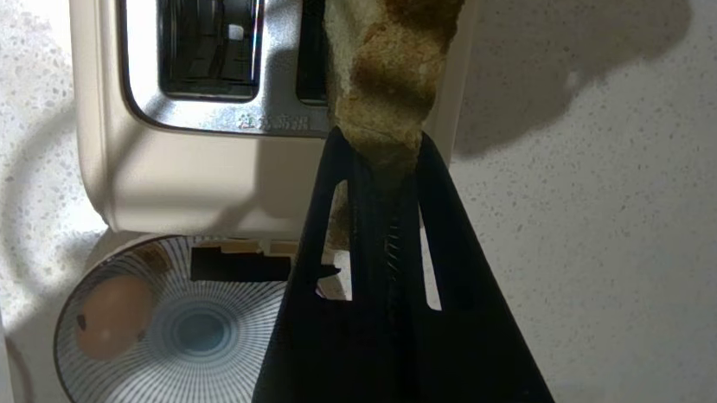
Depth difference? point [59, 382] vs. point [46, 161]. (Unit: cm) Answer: 5.9 centimetres
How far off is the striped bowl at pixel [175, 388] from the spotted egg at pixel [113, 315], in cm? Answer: 7.9 centimetres
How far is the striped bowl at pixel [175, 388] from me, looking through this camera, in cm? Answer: 38.0 centimetres
